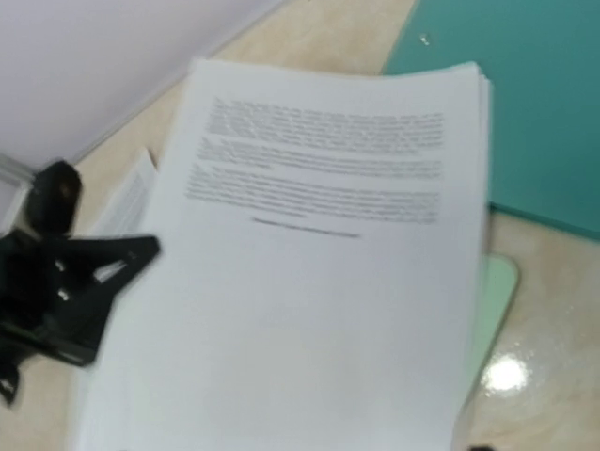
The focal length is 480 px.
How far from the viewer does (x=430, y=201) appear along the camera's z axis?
291mm

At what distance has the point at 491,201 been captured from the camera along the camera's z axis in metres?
0.27

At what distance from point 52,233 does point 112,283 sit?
86 millimetres

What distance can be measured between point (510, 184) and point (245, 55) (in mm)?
380

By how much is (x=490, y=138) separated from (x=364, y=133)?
0.09 metres

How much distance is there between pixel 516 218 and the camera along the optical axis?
0.877 feet

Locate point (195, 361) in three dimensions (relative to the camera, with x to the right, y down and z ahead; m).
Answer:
(-0.060, 0.078, 0.267)

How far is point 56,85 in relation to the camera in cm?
67.9

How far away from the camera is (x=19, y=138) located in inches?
30.90

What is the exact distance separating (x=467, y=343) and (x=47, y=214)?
0.29 m

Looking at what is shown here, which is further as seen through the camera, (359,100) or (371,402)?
(359,100)

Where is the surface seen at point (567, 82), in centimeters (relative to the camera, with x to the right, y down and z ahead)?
(16.3, -8.7, 26.3)

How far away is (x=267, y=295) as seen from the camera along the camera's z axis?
283mm

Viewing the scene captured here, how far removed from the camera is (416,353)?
0.849ft

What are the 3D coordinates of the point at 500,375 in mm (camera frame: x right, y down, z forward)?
(108, 80, 240)

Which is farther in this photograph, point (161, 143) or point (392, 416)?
point (161, 143)

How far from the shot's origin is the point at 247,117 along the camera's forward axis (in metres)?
0.34

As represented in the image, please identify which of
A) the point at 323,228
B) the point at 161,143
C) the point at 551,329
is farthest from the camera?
the point at 161,143

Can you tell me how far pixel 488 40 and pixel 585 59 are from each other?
0.07 m

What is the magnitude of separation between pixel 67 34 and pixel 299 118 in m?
0.45

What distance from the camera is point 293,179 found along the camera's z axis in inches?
12.46

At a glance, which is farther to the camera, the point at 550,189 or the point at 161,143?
the point at 161,143

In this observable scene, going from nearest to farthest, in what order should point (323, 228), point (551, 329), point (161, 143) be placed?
1. point (551, 329)
2. point (323, 228)
3. point (161, 143)
